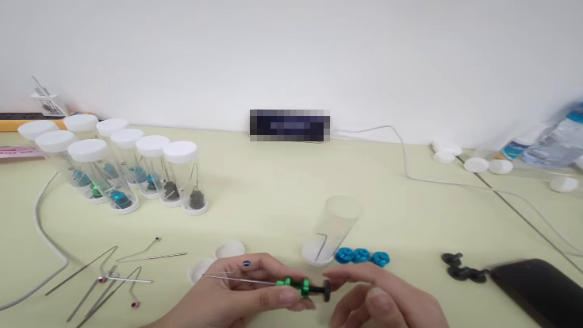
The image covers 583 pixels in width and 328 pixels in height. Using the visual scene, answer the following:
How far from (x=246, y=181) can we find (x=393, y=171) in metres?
0.258

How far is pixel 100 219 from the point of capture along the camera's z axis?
298 mm

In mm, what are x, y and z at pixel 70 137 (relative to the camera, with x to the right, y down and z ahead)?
(-240, -38, 249)

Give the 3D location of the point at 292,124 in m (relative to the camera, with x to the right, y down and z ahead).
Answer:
(0.000, -0.104, 0.498)

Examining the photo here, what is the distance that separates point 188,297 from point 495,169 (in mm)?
554

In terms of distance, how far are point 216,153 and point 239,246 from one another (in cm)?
22.1

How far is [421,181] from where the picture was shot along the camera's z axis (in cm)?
45.0

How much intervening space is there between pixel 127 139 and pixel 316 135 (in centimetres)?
33.2

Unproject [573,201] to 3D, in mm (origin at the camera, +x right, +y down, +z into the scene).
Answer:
(457, 80, 458)

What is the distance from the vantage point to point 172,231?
0.980 feet

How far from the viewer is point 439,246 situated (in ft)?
1.109

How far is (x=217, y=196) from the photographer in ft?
1.147

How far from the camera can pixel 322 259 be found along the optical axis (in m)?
0.288

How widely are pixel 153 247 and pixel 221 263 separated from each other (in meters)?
0.113

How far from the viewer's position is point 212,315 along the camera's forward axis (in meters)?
0.181

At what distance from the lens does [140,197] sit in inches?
13.13

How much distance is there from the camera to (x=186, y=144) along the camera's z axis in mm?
256
